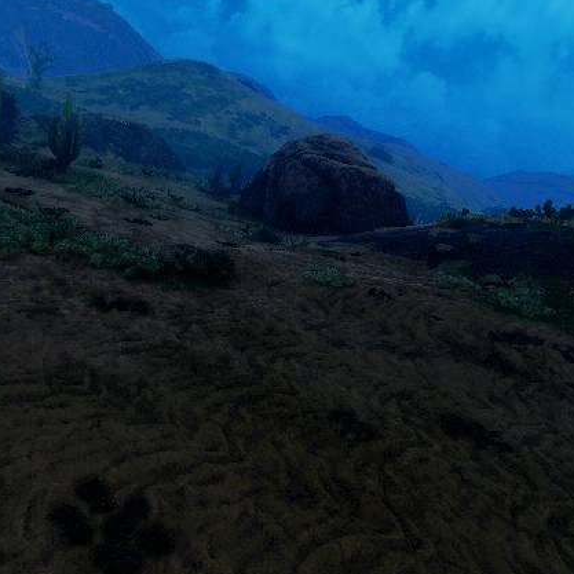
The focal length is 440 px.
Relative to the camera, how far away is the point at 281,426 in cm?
387

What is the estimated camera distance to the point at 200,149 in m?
65.8

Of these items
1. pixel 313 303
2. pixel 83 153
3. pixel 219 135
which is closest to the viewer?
pixel 313 303

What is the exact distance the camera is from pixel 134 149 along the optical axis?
3860 cm

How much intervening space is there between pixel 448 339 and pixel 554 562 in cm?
416

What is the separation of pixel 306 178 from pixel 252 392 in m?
16.5

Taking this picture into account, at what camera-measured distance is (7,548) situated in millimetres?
2077

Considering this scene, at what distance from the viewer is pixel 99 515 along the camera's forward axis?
240 centimetres

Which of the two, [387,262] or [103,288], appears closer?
[103,288]

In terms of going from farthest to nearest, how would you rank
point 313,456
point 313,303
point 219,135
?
point 219,135 > point 313,303 > point 313,456

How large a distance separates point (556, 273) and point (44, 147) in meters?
31.8

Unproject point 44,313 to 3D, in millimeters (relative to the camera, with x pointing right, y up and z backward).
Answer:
(-2783, -314, -4972)

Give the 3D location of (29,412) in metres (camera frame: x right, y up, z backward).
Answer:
(-1.95, -0.95, -3.18)

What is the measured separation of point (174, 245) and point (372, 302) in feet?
14.7

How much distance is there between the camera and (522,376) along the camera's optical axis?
6.29 meters

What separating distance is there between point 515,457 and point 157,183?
85.3ft

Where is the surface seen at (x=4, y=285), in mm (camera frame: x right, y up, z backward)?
(-3618, 0, -5578)

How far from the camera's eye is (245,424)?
3762 millimetres

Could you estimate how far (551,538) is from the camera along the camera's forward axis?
3.29 metres

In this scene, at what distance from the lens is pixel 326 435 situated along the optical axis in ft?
12.8

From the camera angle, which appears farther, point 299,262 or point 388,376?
point 299,262

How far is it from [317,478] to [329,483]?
104mm
